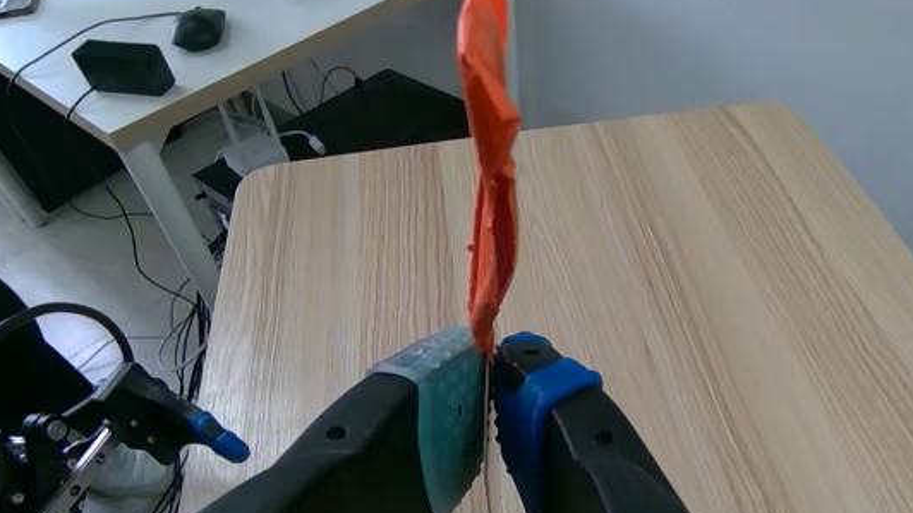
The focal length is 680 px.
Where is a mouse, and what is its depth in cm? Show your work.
Pixel: (198, 28)
Opposite edges: (174, 30), (223, 30)
Apparent size = 223 − 174 = 49 px
Actual size ≈ 6.2 cm
Distance = focal length × actual size ÷ apparent size = 680 × 6.2 ÷ 49 = 86.0 cm
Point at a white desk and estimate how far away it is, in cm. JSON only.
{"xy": [340, 4], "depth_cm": 99.3}
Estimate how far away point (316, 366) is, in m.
0.526
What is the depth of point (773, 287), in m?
0.571
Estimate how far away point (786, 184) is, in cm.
66.2
